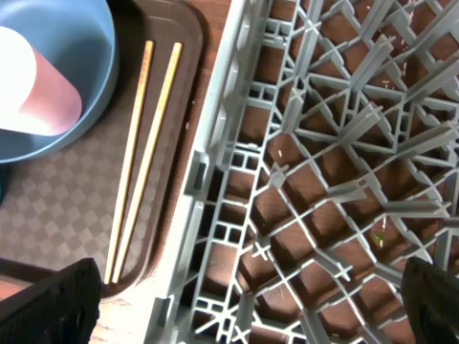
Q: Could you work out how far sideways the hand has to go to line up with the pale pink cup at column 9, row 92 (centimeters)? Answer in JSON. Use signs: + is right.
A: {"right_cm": -17.3}
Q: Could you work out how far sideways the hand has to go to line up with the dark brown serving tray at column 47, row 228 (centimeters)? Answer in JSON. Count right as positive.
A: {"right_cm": -19.3}
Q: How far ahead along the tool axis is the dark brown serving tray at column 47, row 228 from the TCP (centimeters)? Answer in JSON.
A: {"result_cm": 17.5}
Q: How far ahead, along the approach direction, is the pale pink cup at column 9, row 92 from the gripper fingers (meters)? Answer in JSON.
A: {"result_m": 0.154}
